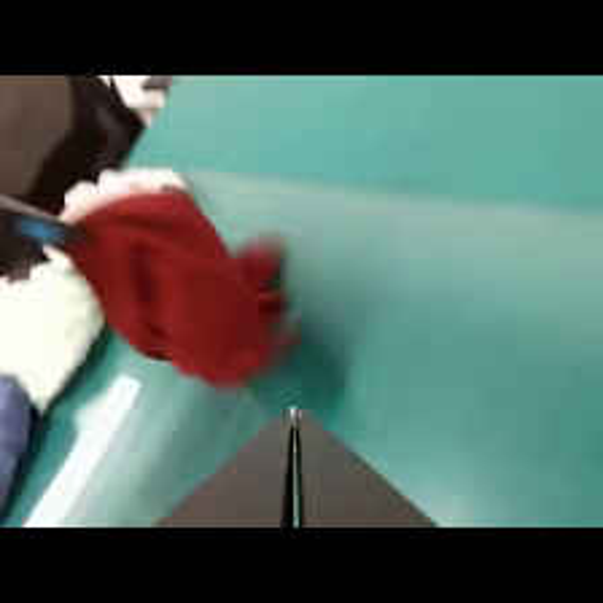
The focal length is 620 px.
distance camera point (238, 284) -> approximately 0.507 metres
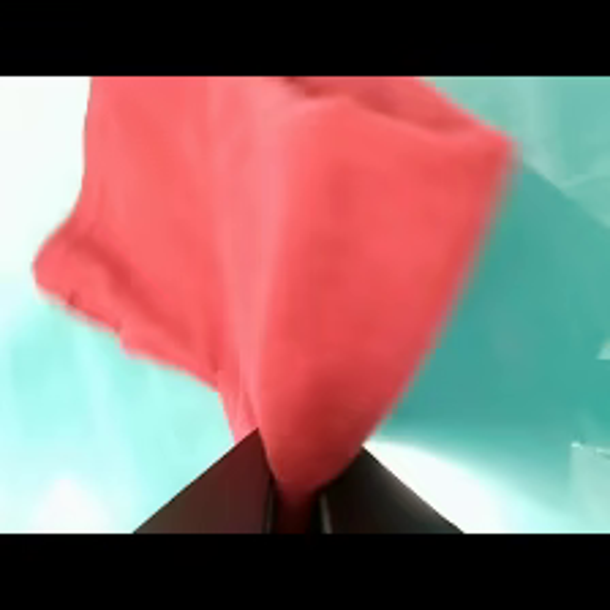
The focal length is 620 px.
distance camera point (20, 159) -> approximately 0.446 metres
